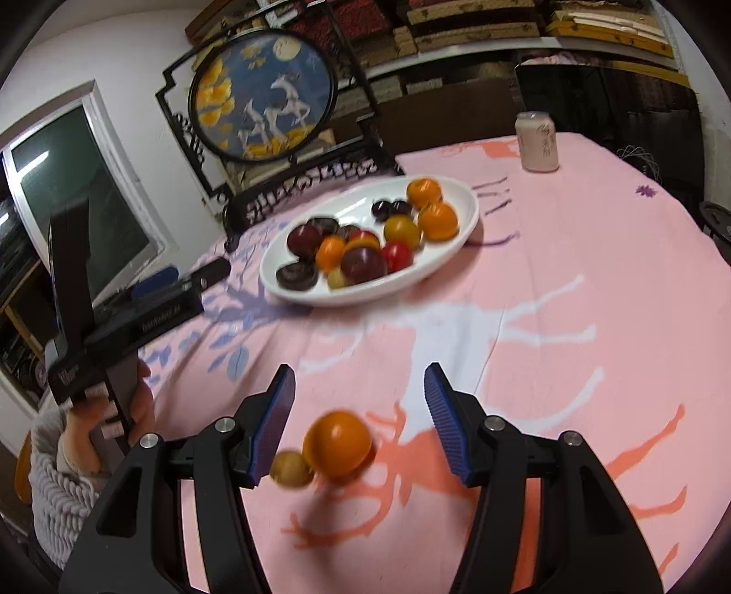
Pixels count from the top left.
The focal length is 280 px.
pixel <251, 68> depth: 38.0 cm
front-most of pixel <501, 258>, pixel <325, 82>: pixel <501, 258>
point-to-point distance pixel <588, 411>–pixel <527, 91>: 111.5 cm
